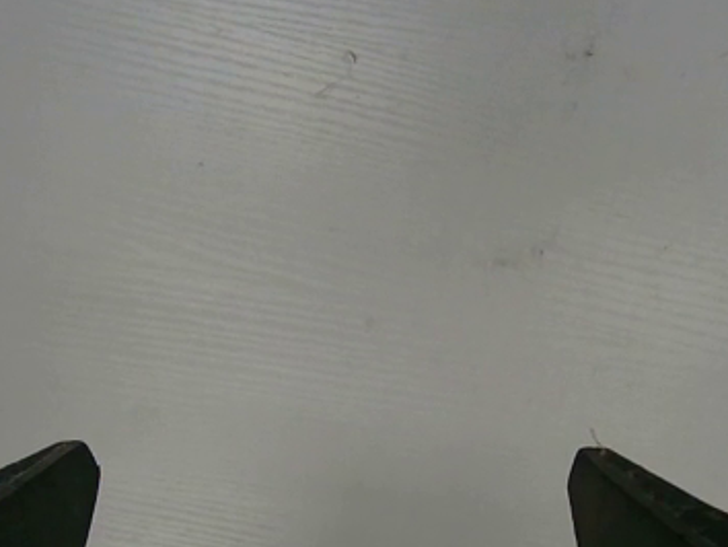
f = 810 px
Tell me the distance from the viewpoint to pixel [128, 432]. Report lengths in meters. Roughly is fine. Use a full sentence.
Looking through the camera, pixel [128, 432] is about 0.33 meters away.
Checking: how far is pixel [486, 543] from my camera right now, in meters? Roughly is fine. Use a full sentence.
The range from the camera to pixel [486, 543] is 0.34 meters.
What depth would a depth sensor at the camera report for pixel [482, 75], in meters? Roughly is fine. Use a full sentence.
The image puts pixel [482, 75] at a depth of 0.34 meters.
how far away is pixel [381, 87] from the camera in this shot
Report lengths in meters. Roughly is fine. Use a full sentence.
Relative to the camera, pixel [381, 87] sits at a depth of 0.33 meters.
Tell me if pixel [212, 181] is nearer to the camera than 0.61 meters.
yes
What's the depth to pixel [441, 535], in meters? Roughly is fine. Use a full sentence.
Measured from the camera, pixel [441, 535] is 0.34 meters away.
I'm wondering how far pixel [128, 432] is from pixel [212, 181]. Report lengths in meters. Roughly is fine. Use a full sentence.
The 3D distance between pixel [212, 181] and pixel [128, 432] comes to 0.11 meters.
